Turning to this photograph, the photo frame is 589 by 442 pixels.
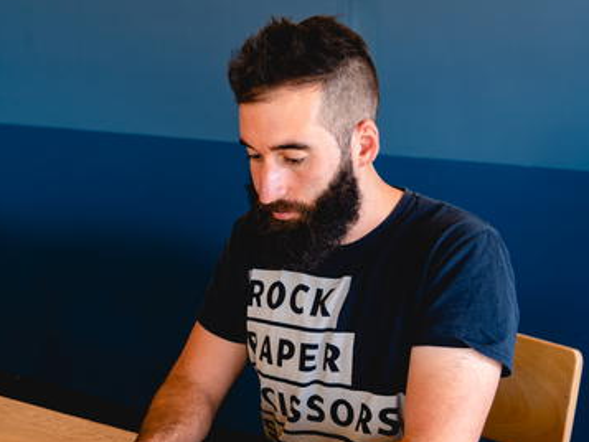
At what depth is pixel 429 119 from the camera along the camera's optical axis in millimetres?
2523

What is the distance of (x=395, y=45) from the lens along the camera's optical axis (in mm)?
2537

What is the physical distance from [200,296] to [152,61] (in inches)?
29.3

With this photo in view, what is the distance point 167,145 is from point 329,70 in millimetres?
1487

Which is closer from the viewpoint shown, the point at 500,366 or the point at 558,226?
the point at 500,366

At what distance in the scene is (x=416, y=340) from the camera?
1.44m

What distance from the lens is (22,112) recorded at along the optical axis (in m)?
3.20

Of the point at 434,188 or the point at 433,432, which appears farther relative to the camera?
the point at 434,188

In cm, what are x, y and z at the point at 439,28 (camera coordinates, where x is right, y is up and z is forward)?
(37, 50, 247)

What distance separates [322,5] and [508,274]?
1321 millimetres

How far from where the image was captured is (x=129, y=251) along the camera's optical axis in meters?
3.08

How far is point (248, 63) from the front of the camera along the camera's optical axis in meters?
1.51

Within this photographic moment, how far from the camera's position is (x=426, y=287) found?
1467 millimetres

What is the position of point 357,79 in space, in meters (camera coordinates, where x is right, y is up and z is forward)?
(0.10, 0.23, 1.54)

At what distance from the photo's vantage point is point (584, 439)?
2.50m

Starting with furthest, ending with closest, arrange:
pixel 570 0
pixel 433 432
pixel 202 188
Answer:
pixel 202 188 → pixel 570 0 → pixel 433 432

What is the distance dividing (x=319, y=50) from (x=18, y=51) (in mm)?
1934

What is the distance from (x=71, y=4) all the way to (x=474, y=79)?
1349 mm

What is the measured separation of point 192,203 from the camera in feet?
9.56

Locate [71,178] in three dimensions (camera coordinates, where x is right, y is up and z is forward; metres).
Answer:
(-0.75, 0.14, 3.14)

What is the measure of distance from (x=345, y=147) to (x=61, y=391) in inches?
86.1

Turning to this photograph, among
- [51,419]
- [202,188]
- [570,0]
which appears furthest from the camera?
[202,188]

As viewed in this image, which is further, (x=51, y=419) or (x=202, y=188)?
(x=202, y=188)
